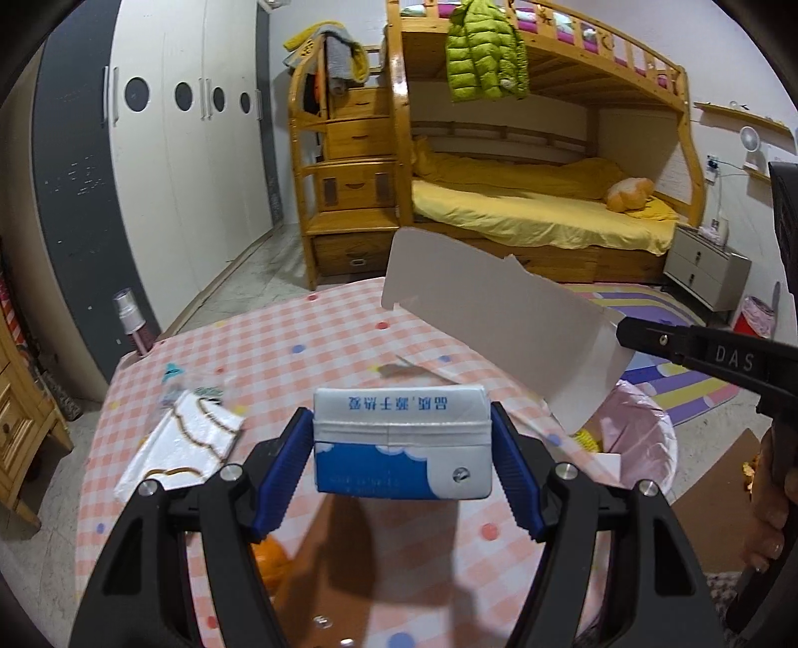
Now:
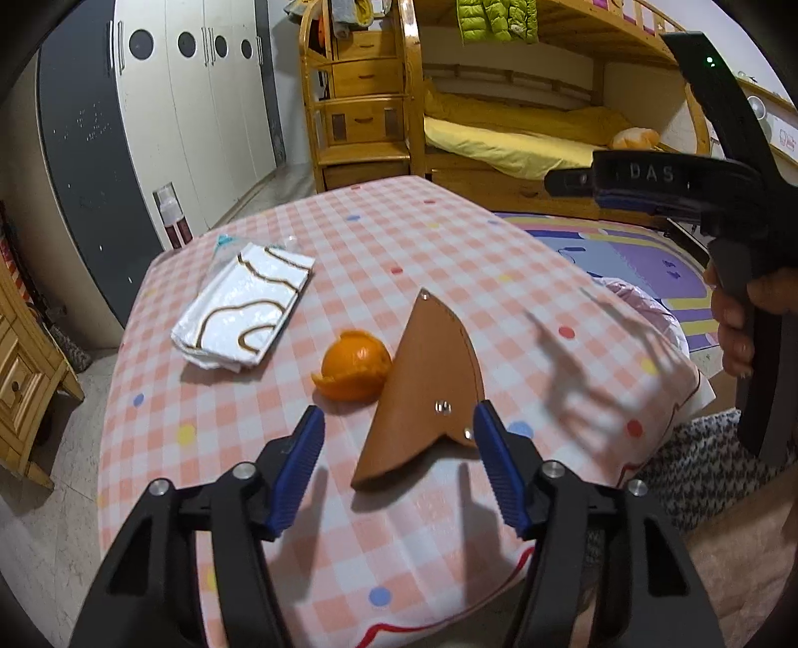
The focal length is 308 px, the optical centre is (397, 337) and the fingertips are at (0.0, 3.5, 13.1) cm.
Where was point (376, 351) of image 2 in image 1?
[271, 560]
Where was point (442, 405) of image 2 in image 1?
[323, 620]
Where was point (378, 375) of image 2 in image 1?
[273, 580]
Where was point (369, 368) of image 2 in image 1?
[263, 576]
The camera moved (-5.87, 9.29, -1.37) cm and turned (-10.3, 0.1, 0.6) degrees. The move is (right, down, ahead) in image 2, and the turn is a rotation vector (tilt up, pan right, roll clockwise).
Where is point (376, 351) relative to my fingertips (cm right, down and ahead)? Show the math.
Match in image 1: (271, 560)
Lens distortion: too large to triangulate
Depth by eye ≈ 16.0 cm
Right of the camera = (x − centre x) × depth ÷ focal length = (376 − 397) × 16.0 ÷ 308 = -1.1 cm
Down from the camera = (y − centre y) × depth ÷ focal length = (351 − 337) × 16.0 ÷ 308 = 0.7 cm
From the fingertips = (right, down, depth) − fingertips = (-1.1, 0.7, 16.0) − (0.0, 3.5, 13.1) = (-1.1, -2.8, 2.9) cm
Would the fingertips close on that exact spot? no
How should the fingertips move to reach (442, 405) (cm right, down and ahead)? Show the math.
Match in image 1: (323, 620)
Lens distortion: too large to triangulate
Depth by eye ≈ 14.2 cm
Right of the camera ≈ 2.1 cm
Down from the camera ≈ 3.3 cm
From the fingertips = (right, down, depth) − fingertips = (2.1, 3.3, 14.2) − (0.0, 3.5, 13.1) = (2.1, -0.2, 1.1) cm
Would the fingertips close on that exact spot? maybe
